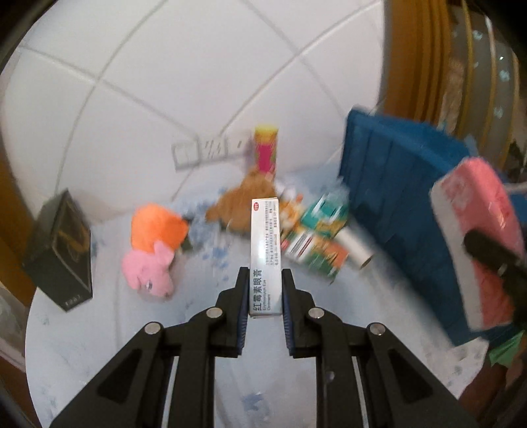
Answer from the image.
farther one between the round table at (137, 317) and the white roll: the white roll
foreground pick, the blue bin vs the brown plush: the blue bin
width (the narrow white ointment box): 18 millimetres
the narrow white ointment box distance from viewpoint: 124 millimetres
